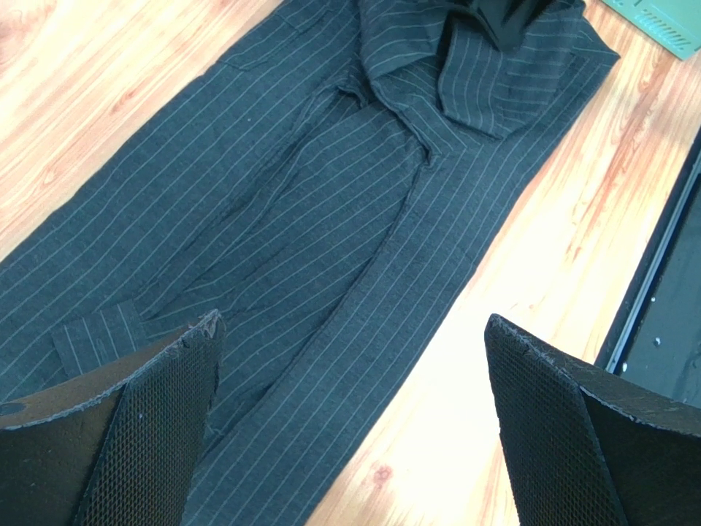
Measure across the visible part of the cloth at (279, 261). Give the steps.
Physical size ≈ 27.4 cm
Edges: (145, 125), (400, 383)
Size in pixels = √((400 − 145)² + (383 − 125)²) = 363 px
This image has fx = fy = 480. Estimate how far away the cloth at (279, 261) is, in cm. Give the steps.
Depth = focal length × physical size ÷ size in pixels = 480 × 27.4 ÷ 363 = 36.2 cm
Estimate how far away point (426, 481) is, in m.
0.36
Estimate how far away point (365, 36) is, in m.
0.39
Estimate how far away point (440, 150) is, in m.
0.39
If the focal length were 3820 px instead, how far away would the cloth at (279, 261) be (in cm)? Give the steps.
Depth = focal length × physical size ÷ size in pixels = 3820 × 27.4 ÷ 363 = 288.3 cm
